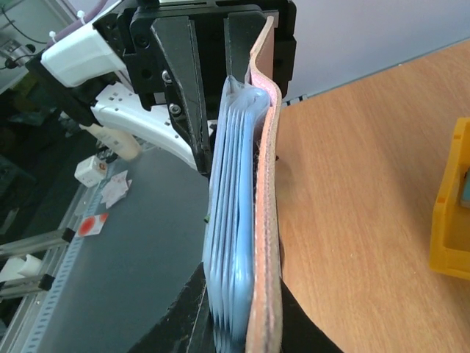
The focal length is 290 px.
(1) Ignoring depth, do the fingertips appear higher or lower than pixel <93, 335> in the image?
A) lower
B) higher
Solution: B)
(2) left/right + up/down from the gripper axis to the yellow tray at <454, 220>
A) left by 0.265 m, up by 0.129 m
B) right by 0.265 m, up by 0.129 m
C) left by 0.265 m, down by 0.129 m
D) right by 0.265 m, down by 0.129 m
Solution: D)
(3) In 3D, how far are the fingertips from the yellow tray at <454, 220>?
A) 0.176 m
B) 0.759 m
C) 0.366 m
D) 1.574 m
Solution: C)
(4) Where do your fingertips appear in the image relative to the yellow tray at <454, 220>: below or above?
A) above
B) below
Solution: B)
